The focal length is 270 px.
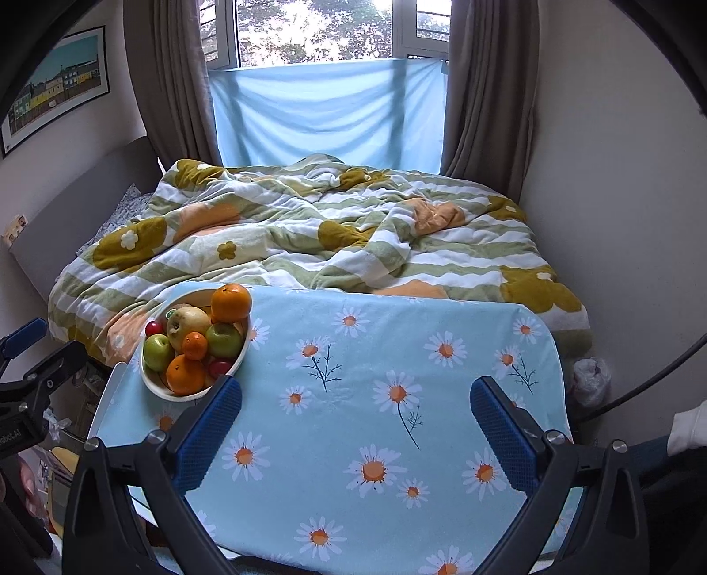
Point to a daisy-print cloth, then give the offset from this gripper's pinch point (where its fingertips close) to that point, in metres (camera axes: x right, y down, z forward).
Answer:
(397, 354), offset (0.059, 0.034, 0.235)

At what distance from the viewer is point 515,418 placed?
78mm

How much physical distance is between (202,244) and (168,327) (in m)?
0.56

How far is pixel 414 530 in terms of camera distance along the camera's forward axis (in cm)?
21.0

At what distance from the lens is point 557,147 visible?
28.93 inches

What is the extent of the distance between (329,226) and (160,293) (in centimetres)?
58.3

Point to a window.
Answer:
(309,31)

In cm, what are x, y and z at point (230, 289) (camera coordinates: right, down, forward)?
(-16.3, -1.7, 33.3)

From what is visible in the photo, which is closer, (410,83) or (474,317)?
(474,317)

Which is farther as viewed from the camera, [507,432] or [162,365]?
[162,365]

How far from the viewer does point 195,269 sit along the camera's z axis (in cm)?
75.4

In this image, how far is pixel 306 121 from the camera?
124.0 centimetres

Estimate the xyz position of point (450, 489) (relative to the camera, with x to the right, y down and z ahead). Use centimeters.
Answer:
(10.9, 21.1, 23.9)

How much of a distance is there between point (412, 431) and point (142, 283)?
0.89 metres

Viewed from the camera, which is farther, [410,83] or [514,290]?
[410,83]

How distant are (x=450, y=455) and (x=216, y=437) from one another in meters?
0.28

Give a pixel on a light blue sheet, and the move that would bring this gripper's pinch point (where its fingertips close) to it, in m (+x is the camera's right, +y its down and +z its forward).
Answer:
(327,110), offset (-0.145, -1.067, 1.064)

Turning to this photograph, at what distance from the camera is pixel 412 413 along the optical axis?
307mm

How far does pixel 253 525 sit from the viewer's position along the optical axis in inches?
8.28

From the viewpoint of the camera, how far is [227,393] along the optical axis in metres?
0.10
